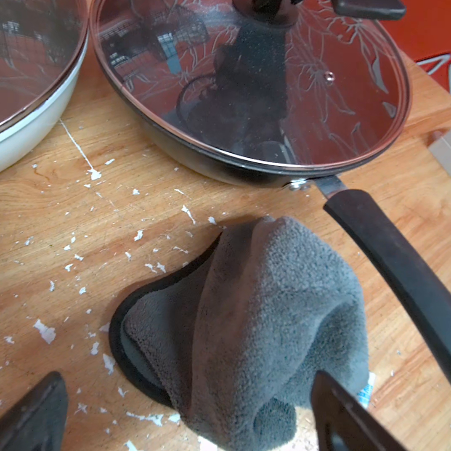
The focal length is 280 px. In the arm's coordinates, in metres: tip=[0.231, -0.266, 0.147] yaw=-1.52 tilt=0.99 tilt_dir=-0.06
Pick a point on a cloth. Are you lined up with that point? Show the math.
Cloth: at (250, 327)
Where the gripper would land, going straight down: (159, 391)
Gap right in the picture ~ 0.038 m
Gap up in the picture ~ 0.026 m
Picture right, in the arm's axes = (cos(yaw), sin(yaw)) = (cos(-1.52), sin(-1.52)) = (0.051, -0.999)
Picture up, in the arm's axes = (-sin(yaw), cos(yaw)) = (0.999, 0.051)
Move = gap right * picture right + gap up * picture up = 0.038 * (0.051, -0.999) + 0.026 * (0.999, 0.051) = (0.028, -0.037) m
Target = tip + move = (0.231, -0.266) + (0.028, -0.037) = (0.259, -0.303) m
Length of the move = sqrt(0.028**2 + (-0.037)**2) = 0.046 m
Lined up (within 0.02 m)? 0.046 >= 0.02, so no
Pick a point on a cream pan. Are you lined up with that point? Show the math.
Cream pan: at (22, 141)
Where the gripper would land, going straight down: (159, 391)
Gap right in the picture ~ -0.112 m
Gap up in the picture ~ 0.153 m
Picture right, in the arm's axes = (cos(yaw), sin(yaw)) = (cos(-1.52), sin(-1.52)) = (0.051, -0.999)
Picture up, in the arm's axes = (-sin(yaw), cos(yaw)) = (0.999, 0.051)
Move = gap right * picture right + gap up * picture up = -0.112 * (0.051, -0.999) + 0.153 * (0.999, 0.051) = (0.147, 0.120) m
Target = tip + move = (0.231, -0.266) + (0.147, 0.120) = (0.378, -0.146) m
Length of the move = sqrt(0.147**2 + 0.120**2) = 0.190 m
Lined up (within 0.02 m)? 0.190 >= 0.02, so no
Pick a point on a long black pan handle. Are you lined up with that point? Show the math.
Long black pan handle: at (433, 295)
Where the gripper would land, going straight down: (159, 391)
Gap right in the picture ~ 0.146 m
Gap up in the picture ~ 0.043 m
Picture right, in the arm's axes = (cos(yaw), sin(yaw)) = (cos(-1.52), sin(-1.52)) = (0.051, -0.999)
Picture up, in the arm's axes = (-sin(yaw), cos(yaw)) = (0.999, 0.051)
Move = gap right * picture right + gap up * picture up = 0.146 * (0.051, -0.999) + 0.043 * (0.999, 0.051) = (0.050, -0.144) m
Target = tip + move = (0.231, -0.266) + (0.050, -0.144) = (0.281, -0.410) m
Length of the move = sqrt(0.050**2 + (-0.144)**2) = 0.152 m
Lined up (within 0.02 m)? 0.152 >= 0.02, so no
